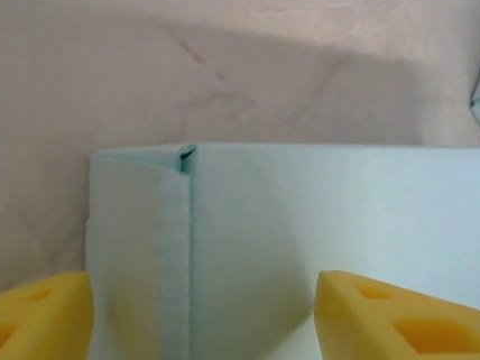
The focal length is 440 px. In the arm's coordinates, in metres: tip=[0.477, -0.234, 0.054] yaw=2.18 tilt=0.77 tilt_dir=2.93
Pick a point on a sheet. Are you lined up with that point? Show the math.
Sheet: pixel (319, 239)
Going straight down, the gripper lands at: (203, 294)
Offset right in the image ≈ 0.023 m
Offset up in the image ≈ 0.011 m
Image right, in the arm's axes = (cos(yaw), sin(yaw)) = (cos(2.18), sin(2.18)) = (-0.572, 0.820)
Image up, in the arm's axes = (-sin(yaw), cos(yaw)) = (-0.820, -0.572)
Move = offset right · image right + offset up · image up = 0.023 · (-0.572, 0.820) + 0.011 · (-0.820, -0.572) = (-0.022, 0.013) m
Target = tip + move = (0.477, -0.234) + (-0.022, 0.013) = (0.455, -0.221) m
Length of the move = √((-0.022)² + 0.013²) = 0.026 m
Lined up (within 0.02 m)? 0.026 ≥ 0.02, so no
